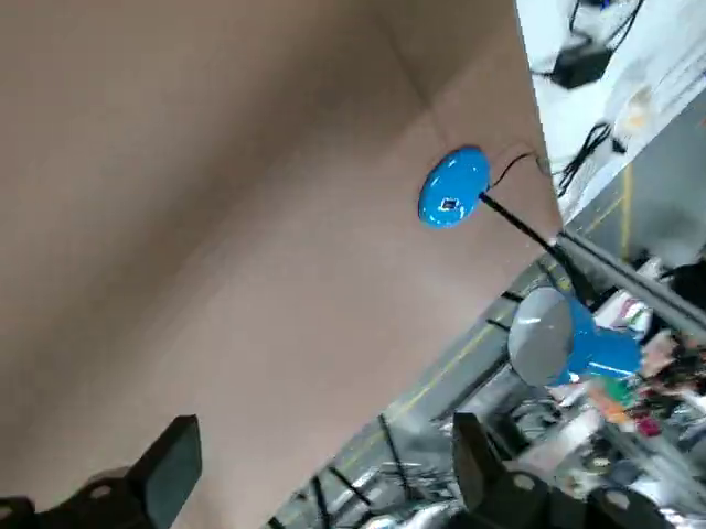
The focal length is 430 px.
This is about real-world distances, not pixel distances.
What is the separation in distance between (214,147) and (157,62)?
9.2 centimetres

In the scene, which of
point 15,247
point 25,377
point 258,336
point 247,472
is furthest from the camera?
point 247,472

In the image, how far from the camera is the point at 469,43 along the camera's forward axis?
525 millimetres

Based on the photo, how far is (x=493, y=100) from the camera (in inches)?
24.11

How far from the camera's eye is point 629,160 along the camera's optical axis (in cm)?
98.5

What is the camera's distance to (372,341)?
2.771 feet

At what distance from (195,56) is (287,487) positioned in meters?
1.01

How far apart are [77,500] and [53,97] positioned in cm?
34.9

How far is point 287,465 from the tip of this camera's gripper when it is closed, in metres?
0.94

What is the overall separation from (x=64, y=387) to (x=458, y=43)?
0.63m

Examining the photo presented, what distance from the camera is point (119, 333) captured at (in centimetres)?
50.3

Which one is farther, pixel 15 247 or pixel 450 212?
pixel 450 212

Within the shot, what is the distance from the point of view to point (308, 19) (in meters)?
0.40

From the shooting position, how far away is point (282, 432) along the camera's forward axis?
0.87 metres

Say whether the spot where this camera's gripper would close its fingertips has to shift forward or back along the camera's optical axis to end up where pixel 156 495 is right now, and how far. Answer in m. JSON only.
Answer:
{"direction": "back", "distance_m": 0.046}

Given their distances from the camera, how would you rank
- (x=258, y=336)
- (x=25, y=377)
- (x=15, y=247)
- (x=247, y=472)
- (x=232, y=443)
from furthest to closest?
(x=247, y=472)
(x=232, y=443)
(x=258, y=336)
(x=25, y=377)
(x=15, y=247)

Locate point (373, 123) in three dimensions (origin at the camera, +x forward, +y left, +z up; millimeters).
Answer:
(520, -23, 174)

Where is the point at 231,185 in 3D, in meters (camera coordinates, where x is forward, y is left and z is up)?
(0.466, 0.135, 0.088)

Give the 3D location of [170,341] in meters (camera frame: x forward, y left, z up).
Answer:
(0.555, 0.240, -0.097)

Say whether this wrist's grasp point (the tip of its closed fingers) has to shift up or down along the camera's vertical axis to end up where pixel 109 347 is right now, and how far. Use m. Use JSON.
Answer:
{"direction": "down", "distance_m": 0.043}

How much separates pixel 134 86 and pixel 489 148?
0.51 metres

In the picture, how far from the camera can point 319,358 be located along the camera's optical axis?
77.7 cm

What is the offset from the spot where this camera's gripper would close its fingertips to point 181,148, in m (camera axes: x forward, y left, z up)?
(0.256, 0.159, 0.169)

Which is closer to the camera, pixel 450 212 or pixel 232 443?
pixel 450 212

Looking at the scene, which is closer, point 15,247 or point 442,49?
point 15,247

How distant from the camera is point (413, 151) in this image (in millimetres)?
587

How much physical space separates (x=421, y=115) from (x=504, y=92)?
0.502 ft
